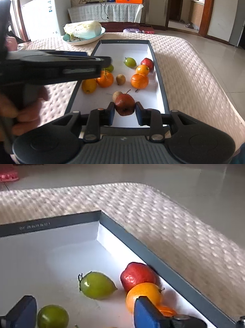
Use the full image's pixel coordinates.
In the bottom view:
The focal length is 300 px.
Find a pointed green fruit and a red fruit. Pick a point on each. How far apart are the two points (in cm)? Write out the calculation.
Pointed green fruit: at (95, 284), depth ~ 28.3 cm
Red fruit: at (138, 273), depth ~ 29.4 cm
Offset in the image plane ~ 4.3 cm
Depth offset = 29.4 - 28.3 = 1.1 cm
Total distance = sqrt(offset in the image plane**2 + depth offset**2) = sqrt(4.3**2 + 1.1**2) = 4.4 cm
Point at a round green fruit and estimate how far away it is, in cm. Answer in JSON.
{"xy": [53, 319], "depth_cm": 23.7}
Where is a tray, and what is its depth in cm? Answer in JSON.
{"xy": [175, 284], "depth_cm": 28.1}
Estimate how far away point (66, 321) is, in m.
0.243
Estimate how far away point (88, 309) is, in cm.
28.2
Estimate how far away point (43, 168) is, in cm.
217.4
